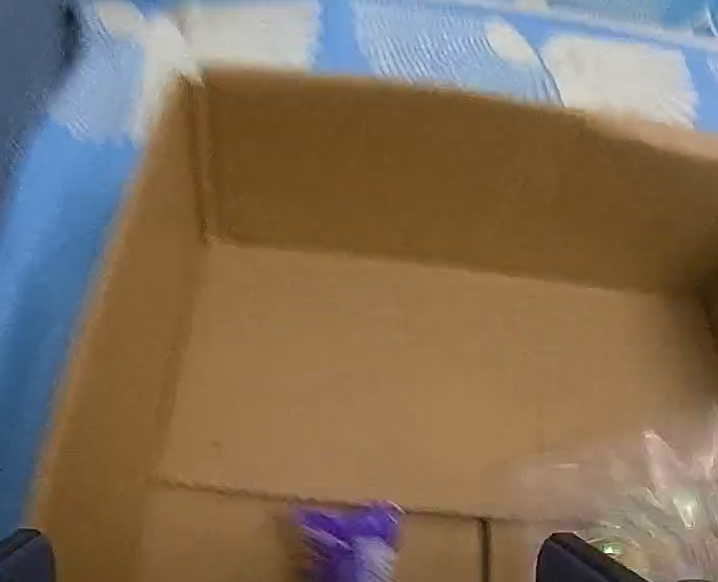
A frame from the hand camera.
Depth comparison of the surface at (5, 490) and the surface at (466, 14): the farther is the surface at (466, 14).
The distance between the lens and the surface at (575, 475) is 29.2 cm.
In camera coordinates, the surface at (641, 150) has a depth of 29.7 cm.
The surface at (52, 367) lies at roughly 33.2 cm from the camera.
The distance from the surface at (575, 475) to the surface at (52, 367) is 24.3 cm.
Measured from the camera, the surface at (545, 151) is 30.6 cm away.
The estimated depth of the surface at (604, 339) from the camera is 34.3 cm.
